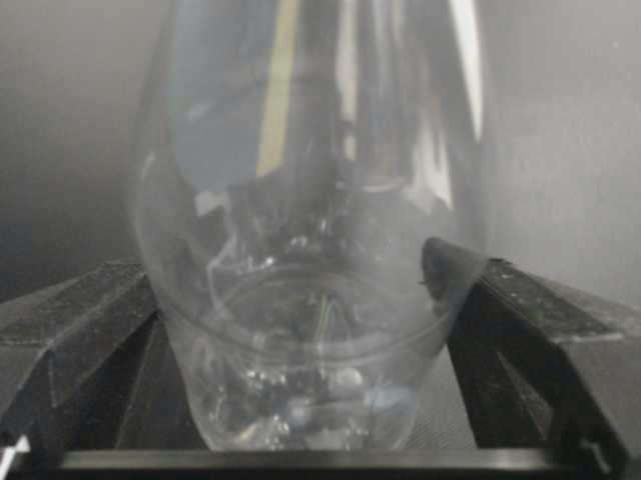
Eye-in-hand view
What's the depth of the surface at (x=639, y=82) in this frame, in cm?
roughly 22.4 cm

